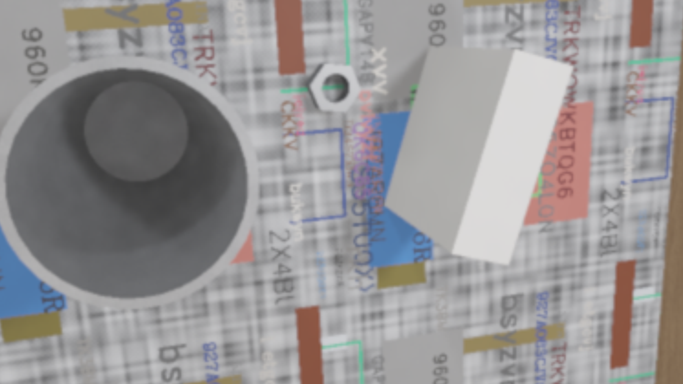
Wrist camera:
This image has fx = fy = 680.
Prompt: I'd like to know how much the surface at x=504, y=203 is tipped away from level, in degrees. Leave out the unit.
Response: 0

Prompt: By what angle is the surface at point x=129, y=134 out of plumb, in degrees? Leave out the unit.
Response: 90

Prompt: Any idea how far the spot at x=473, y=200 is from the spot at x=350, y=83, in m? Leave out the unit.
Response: 0.078

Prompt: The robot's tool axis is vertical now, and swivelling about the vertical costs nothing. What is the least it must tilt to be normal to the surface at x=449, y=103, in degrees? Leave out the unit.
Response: 90

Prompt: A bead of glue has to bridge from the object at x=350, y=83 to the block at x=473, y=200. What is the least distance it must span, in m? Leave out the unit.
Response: 0.029

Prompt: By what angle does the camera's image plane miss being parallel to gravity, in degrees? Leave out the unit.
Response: 70

